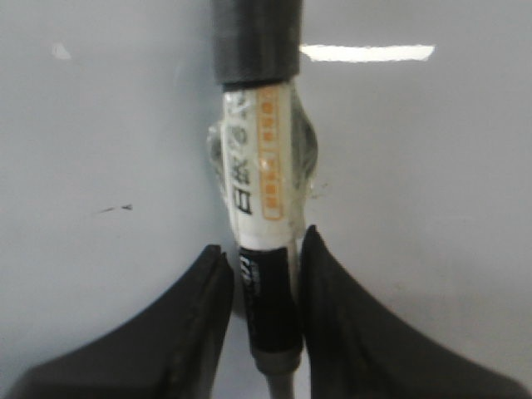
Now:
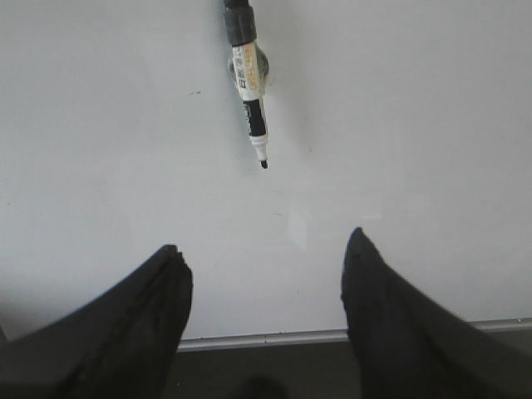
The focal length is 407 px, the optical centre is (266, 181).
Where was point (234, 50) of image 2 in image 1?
[230, 101]
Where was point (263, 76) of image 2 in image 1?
[303, 181]
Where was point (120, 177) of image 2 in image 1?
out of view
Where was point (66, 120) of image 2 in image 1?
out of view
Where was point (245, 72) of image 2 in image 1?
[254, 170]
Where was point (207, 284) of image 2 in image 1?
out of view
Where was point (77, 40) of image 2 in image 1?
out of view
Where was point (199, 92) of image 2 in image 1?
[129, 209]
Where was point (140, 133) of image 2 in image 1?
out of view
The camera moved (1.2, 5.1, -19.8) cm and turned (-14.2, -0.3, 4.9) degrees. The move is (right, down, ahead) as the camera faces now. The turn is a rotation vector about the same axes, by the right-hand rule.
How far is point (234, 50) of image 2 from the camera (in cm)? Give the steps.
Match in image 1: (230, 101)
Lens distortion: small
With the camera's turn undone = (230, 101) rotated by (14.2, 0.3, -4.9) degrees = (217, -8)
Parallax in y = -8 - 50 = -58 px
Pixels from centre = -8 - 181 = -189 px
Depth = (focal length × move down - pixels from centre × move ahead) / parallax = (407 × 5.1 - (-189) × (-19.8)) / (-58) = (2075.7 - 3742.2) / (-58) = -1666.5 / (-58) = 28.7 cm
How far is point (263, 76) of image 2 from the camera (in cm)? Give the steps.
Match in image 1: (303, 181)
Lens distortion: small
With the camera's turn undone = (303, 181) rotated by (14.2, 0.3, -4.9) degrees = (302, 75)
Parallax in x = 302 - 263 = 39 px
Pixels from centre = 302 - 266 = 36 px
Depth = (focal length × move right - pixels from centre × move ahead) / parallax = (407 × 1.2 - 36 × (-19.8)) / 39 = (488.4 - (-712.8)) / 39 = 1201.2 / 39 = 30.8 cm
